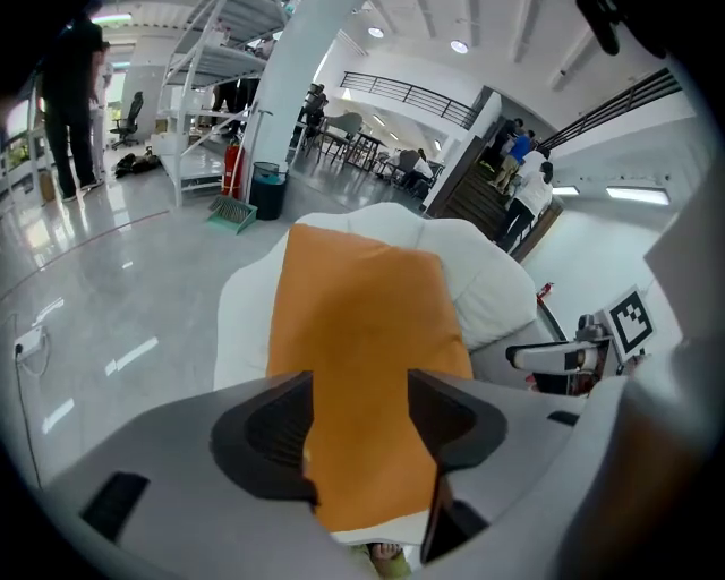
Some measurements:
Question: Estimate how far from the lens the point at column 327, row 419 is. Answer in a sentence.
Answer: That's 178 mm.

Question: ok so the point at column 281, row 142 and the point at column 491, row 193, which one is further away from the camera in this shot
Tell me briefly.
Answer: the point at column 491, row 193

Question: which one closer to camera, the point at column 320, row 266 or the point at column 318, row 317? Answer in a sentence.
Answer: The point at column 318, row 317 is in front.

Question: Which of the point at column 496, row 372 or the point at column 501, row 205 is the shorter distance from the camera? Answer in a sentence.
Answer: The point at column 496, row 372 is nearer.

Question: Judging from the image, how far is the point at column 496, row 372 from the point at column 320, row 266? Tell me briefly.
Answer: Roughly 529 mm in a straight line.

